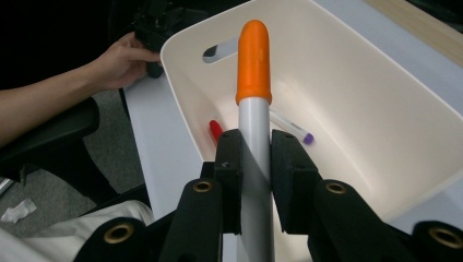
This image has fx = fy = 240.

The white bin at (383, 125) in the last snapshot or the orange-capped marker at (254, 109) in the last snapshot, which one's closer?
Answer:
the orange-capped marker
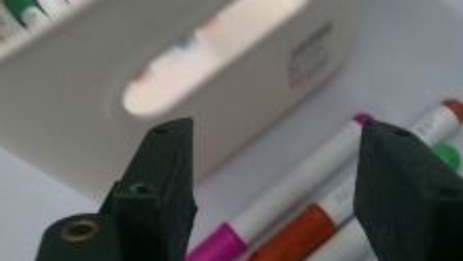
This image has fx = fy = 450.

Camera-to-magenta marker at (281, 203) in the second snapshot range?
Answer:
21.7 cm
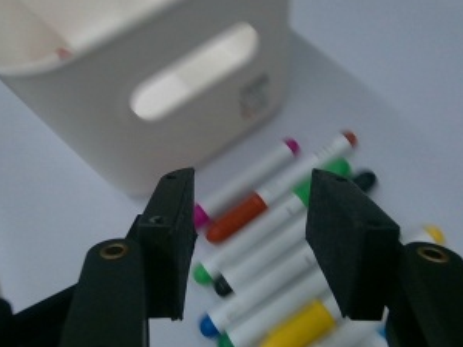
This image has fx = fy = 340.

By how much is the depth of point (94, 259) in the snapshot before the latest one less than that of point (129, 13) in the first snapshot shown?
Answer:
31.8 cm
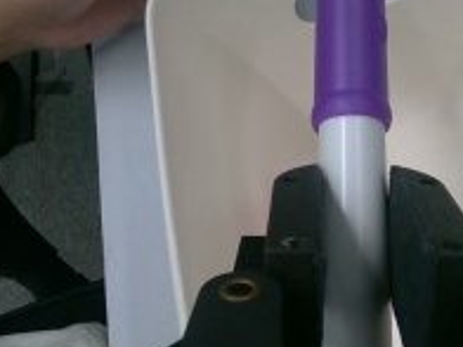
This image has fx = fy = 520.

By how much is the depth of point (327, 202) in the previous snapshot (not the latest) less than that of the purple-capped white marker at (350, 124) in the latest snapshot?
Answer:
2.2 cm
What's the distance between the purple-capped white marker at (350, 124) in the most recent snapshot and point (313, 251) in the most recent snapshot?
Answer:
4.6 cm
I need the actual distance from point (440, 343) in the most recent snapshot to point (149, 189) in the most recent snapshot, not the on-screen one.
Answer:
25.9 cm
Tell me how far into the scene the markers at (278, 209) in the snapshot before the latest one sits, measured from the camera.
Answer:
23.7 cm
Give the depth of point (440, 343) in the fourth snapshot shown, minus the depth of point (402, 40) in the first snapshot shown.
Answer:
-33.6 cm
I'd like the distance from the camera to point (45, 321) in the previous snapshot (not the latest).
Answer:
6.2 cm
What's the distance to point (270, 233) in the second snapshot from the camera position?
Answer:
22.2 cm
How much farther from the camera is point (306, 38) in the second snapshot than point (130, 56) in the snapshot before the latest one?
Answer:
3.8 cm
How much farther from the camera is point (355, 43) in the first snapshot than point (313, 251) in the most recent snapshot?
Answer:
16.1 cm
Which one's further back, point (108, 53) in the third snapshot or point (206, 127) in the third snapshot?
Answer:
point (206, 127) in the third snapshot
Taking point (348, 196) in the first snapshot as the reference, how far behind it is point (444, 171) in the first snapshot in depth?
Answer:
11.4 cm
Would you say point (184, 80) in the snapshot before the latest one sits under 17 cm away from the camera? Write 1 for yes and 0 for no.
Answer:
0
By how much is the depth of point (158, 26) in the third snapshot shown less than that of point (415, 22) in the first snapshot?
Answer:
27.8 cm
